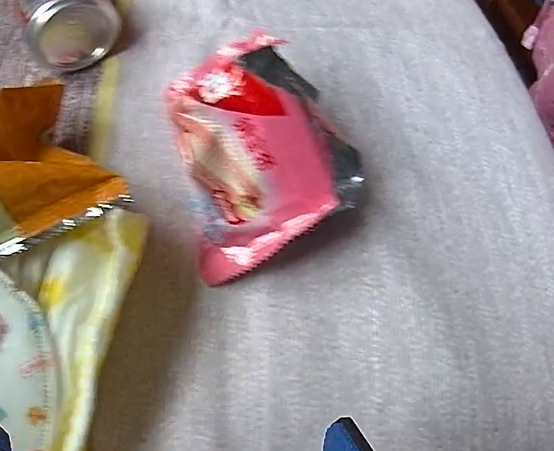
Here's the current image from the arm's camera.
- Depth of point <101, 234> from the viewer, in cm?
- 17.0 centimetres
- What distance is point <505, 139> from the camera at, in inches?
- 9.3 inches
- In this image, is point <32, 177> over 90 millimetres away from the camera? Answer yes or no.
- yes
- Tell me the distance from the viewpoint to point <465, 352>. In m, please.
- 0.184 metres
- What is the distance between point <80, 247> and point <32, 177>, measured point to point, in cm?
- 3.4 centimetres
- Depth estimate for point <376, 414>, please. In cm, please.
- 17.3 centimetres
